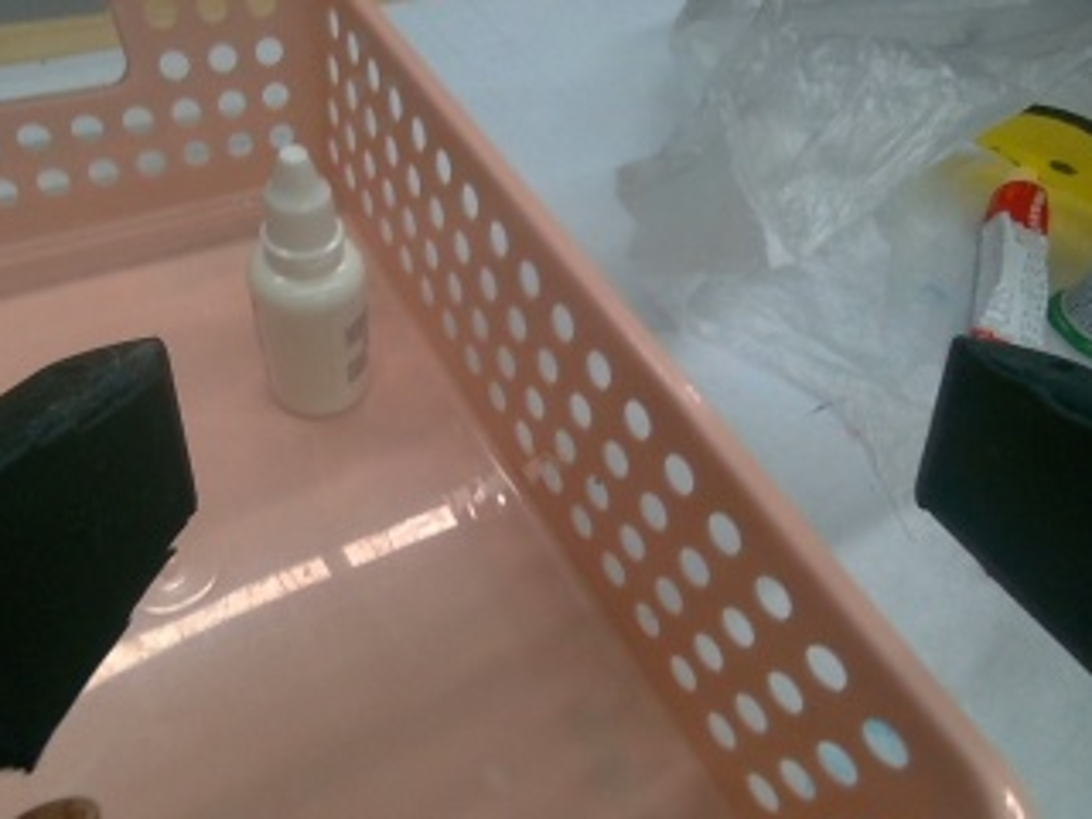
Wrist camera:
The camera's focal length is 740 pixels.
Is the x-value of the white dropper bottle near (312, 288) larger than that of the red-capped tube in the image?
Options: no | yes
no
If this photo were mirrored side-to-side, on which side of centre would the red-capped tube be: right or left?
Options: right | left
left
With pixel columns counted from the left edge, is the white dropper bottle near (312, 288)'s column minus the centre column positive or negative?
Options: negative | positive
negative
